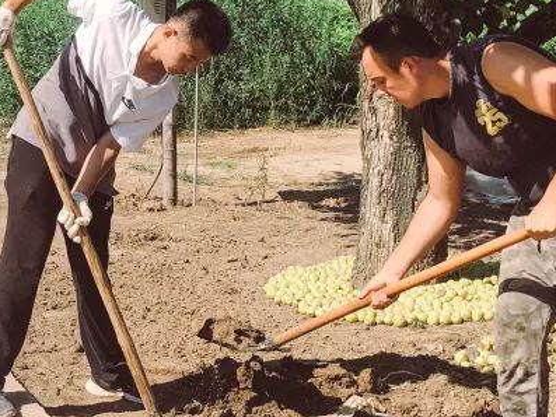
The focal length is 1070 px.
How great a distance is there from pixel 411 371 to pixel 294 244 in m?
2.67

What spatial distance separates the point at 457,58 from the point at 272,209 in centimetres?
558

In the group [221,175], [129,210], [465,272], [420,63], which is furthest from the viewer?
[221,175]

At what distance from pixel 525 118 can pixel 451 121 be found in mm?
233

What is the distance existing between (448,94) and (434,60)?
0.13 meters

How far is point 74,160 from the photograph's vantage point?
3.97 metres

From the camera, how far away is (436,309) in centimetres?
586

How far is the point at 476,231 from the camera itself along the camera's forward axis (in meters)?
7.81

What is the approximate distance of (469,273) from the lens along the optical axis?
6625mm

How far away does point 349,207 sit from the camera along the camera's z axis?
29.3 ft

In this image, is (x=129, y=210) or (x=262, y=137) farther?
(x=262, y=137)

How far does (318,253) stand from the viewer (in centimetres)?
733

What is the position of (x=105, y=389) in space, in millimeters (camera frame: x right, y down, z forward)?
(-731, 762, 4571)

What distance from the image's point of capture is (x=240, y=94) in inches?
546

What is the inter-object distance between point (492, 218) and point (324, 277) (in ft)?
7.65

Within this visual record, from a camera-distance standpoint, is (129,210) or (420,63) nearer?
(420,63)

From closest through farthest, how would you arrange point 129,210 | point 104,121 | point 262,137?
point 104,121 < point 129,210 < point 262,137

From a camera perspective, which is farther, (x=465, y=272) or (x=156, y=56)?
(x=465, y=272)

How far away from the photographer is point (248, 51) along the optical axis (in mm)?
14123

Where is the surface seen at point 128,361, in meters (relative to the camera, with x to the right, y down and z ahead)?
(-0.58, 0.59, 4.19)

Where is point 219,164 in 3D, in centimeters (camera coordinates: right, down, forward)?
(-63, -47, 1132)

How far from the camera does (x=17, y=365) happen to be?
16.0 ft

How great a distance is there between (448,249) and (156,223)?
2.34 m
